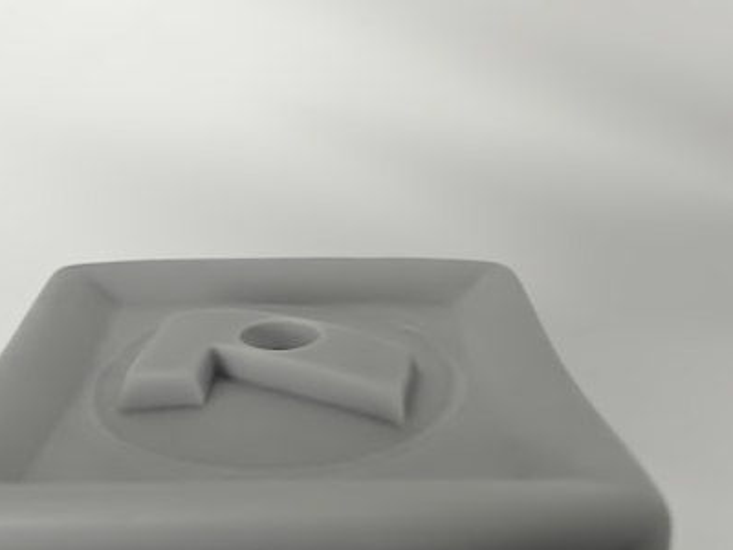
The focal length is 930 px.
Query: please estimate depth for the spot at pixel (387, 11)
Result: approximately 24.3 centimetres
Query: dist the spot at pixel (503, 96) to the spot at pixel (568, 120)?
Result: approximately 1.9 centimetres
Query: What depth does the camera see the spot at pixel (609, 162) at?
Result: approximately 25.9 centimetres
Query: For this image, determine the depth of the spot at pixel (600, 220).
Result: approximately 26.4 centimetres
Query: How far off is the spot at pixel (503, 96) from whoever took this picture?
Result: approximately 25.2 centimetres
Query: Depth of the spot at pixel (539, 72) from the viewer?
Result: approximately 25.1 centimetres
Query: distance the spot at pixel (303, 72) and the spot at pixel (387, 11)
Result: approximately 2.7 centimetres
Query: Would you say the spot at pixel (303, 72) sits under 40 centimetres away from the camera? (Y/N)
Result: Y
